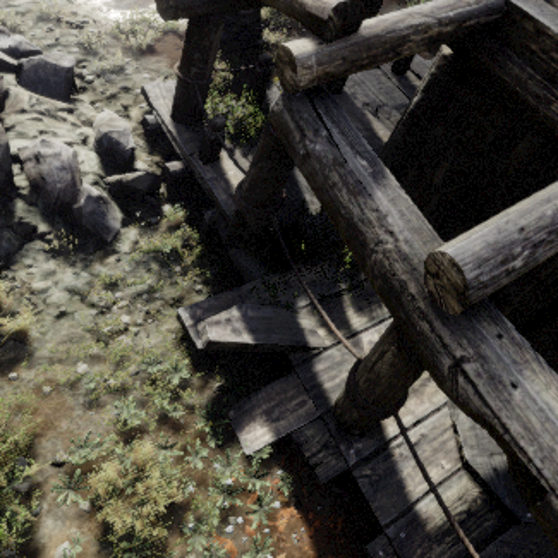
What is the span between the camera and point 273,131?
4922 mm

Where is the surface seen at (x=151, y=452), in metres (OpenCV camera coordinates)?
(-0.99, 1.36, 5.02)

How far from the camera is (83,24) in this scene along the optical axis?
29.7 ft

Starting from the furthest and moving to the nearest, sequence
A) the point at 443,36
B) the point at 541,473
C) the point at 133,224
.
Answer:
the point at 133,224
the point at 443,36
the point at 541,473

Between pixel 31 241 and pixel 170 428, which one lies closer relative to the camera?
pixel 170 428

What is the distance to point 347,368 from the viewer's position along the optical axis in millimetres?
5681

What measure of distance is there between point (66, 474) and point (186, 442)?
3.02 ft

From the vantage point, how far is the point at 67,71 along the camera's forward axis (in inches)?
294

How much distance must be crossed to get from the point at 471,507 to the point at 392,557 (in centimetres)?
81

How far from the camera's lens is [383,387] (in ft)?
14.6

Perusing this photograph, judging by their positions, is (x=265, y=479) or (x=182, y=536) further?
(x=265, y=479)

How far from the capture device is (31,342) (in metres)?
5.58

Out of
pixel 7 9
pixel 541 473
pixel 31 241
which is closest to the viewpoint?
pixel 541 473

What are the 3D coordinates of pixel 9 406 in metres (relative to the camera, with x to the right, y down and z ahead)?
(-2.21, 0.99, 5.21)

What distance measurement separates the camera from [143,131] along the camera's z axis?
25.7 ft

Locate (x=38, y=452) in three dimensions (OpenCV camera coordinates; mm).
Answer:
(-1862, 1306, 4991)

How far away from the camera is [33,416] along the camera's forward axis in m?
5.19

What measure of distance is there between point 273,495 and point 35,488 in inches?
72.5

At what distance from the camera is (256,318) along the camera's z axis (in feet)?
18.4

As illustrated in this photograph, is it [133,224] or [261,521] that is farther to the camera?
[133,224]

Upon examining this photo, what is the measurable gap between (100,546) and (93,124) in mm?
5112

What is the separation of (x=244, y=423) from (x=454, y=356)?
245 cm

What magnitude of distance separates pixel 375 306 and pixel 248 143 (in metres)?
2.97
